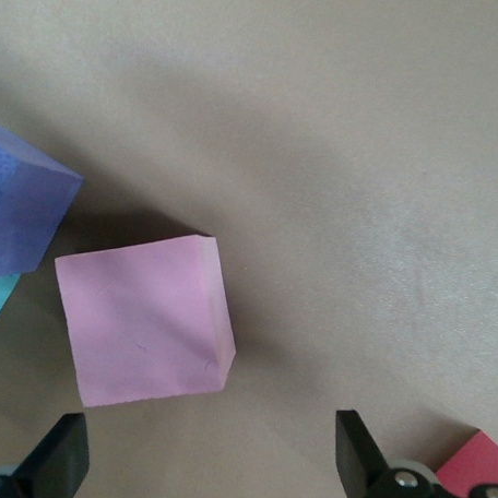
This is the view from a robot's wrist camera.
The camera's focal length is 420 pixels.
Suppose the pink block at pixel (146, 310) stays put and the red-pink block at pixel (482, 463) gets nudged toward it. Seen from the camera, does the red-pink block at pixel (482, 463) slide left or right?
(A) left
(B) right
A
Relative to the red-pink block at pixel (482, 463), is a rightward gripper move in the camera view a move toward or away from it?
(A) away from
(B) toward
B
A graduated filter darkens the photo progressively toward its bottom edge. Which of the pink block at pixel (146, 310) or the red-pink block at pixel (482, 463) gets darkened more?
(A) the pink block
(B) the red-pink block
B
